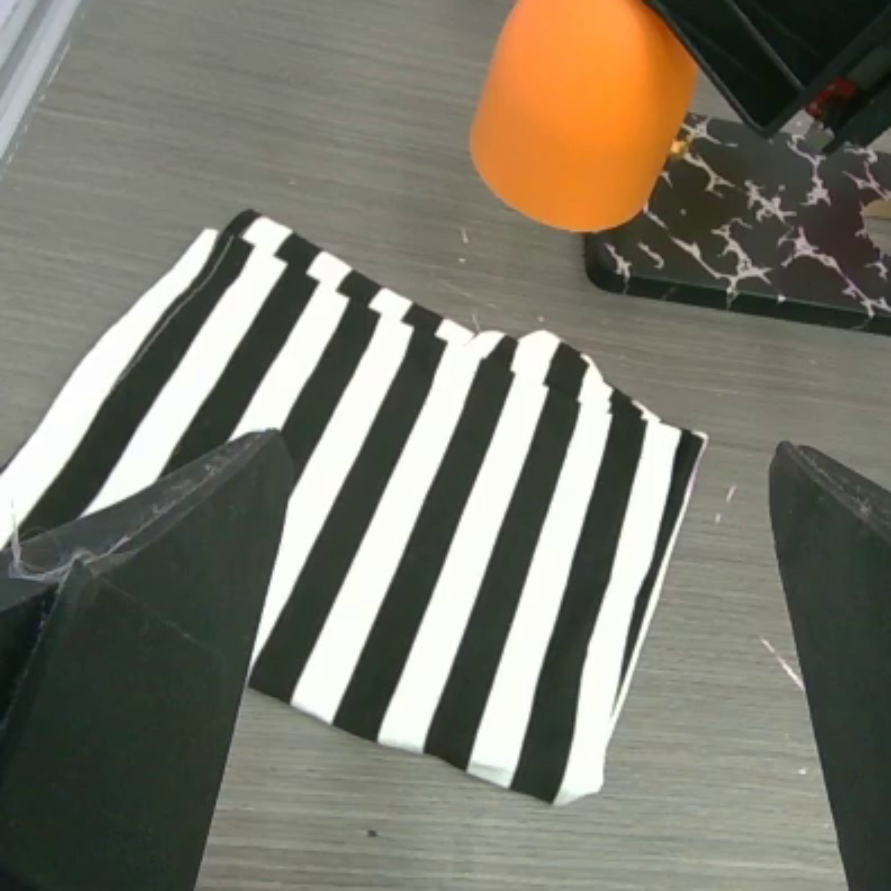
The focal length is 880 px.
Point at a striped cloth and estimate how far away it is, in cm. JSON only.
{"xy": [487, 502], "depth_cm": 41.8}
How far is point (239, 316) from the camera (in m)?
0.43
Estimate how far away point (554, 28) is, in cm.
30.0
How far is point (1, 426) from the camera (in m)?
0.39
